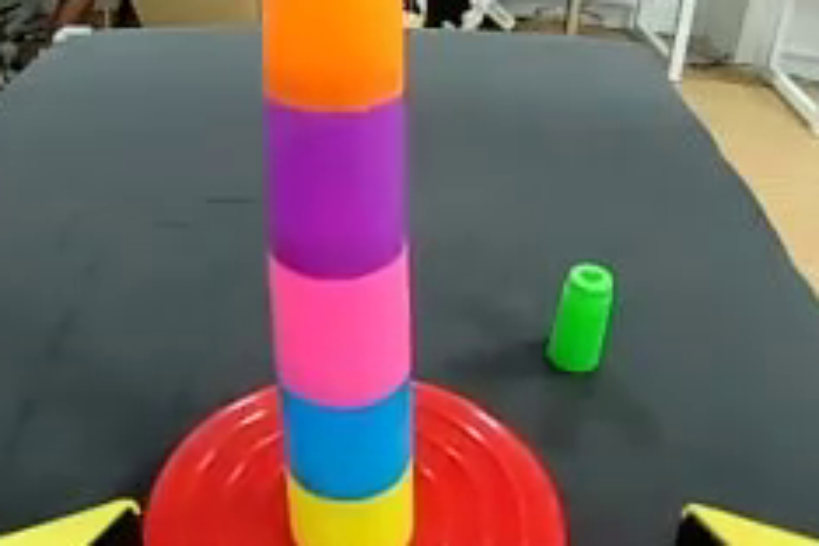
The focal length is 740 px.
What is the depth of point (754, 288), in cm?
44.5
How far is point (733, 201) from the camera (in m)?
0.54
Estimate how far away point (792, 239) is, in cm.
187.1
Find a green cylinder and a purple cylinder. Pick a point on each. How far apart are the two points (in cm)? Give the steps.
Green cylinder: at (589, 292), depth ≈ 35.0 cm
Purple cylinder: at (330, 162), depth ≈ 17.1 cm
Offset in the image plane ≈ 11.4 cm
Depth offset = 35.0 - 17.1 = 17.9 cm
Total distance = sqrt(offset in the image plane^2 + depth offset^2) = sqrt(11.4^2 + 17.9^2) = 21.2 cm
